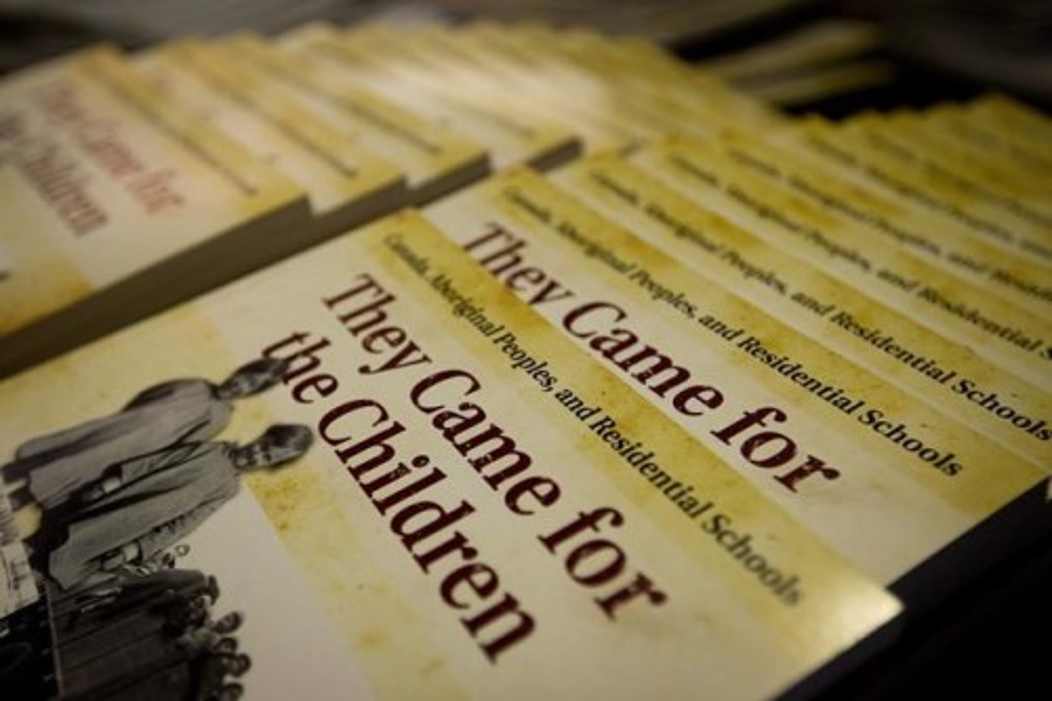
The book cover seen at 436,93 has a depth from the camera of 90.3 centimeters.
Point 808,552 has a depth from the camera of 46.8 centimeters.
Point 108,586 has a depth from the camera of 50.1 centimeters.
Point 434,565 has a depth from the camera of 48.7 centimeters.
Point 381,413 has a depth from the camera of 53.7 centimeters.
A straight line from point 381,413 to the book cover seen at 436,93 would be 40.9 centimeters long.
